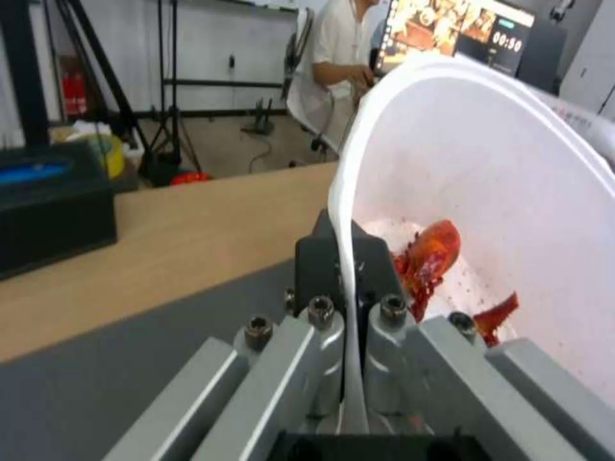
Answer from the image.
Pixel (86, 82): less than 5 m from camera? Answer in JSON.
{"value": true}

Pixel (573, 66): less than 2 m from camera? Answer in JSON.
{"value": false}

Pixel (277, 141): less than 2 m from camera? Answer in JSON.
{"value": false}

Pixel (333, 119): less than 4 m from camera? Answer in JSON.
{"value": true}

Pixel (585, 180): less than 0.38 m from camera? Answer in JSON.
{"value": true}

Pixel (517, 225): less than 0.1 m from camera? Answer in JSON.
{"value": false}

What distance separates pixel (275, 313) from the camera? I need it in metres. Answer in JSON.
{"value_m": 0.52}

